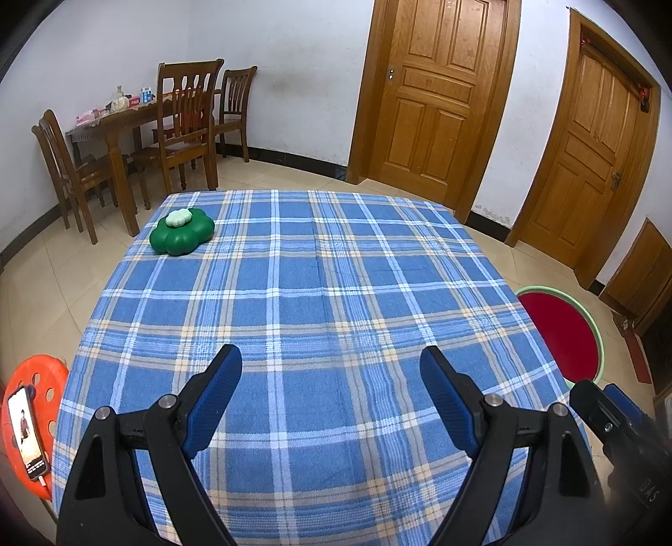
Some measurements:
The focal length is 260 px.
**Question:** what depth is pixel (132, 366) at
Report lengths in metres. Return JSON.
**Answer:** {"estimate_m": 0.176}

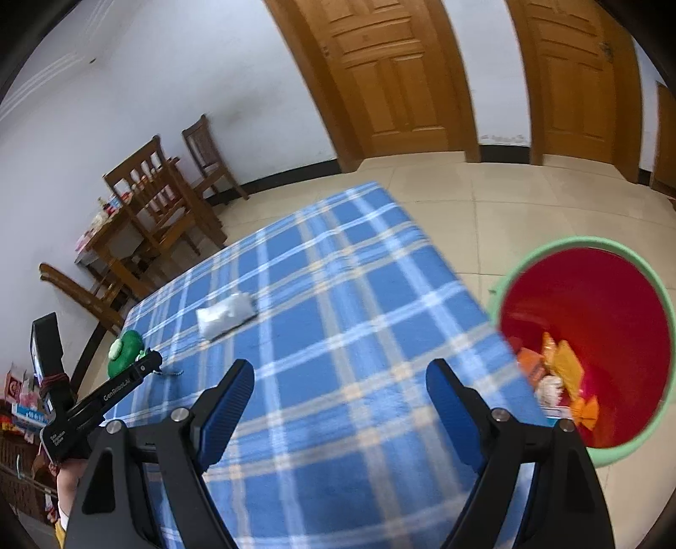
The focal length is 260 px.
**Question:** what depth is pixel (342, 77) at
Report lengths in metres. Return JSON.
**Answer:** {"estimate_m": 1.319}

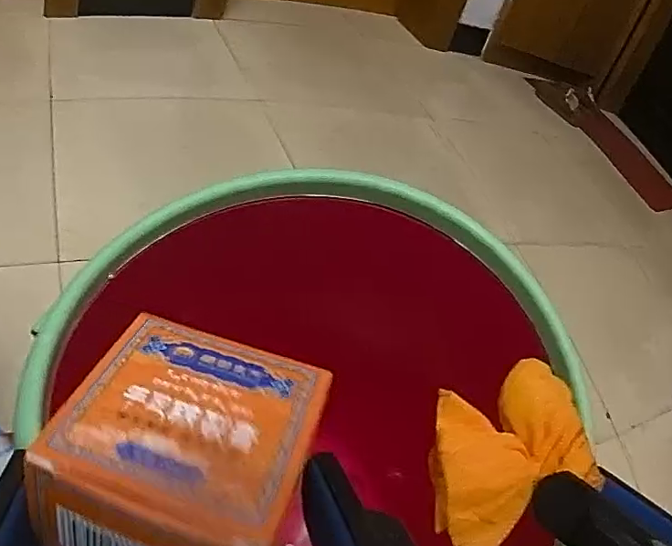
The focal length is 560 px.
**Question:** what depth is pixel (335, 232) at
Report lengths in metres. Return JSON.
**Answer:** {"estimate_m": 0.299}

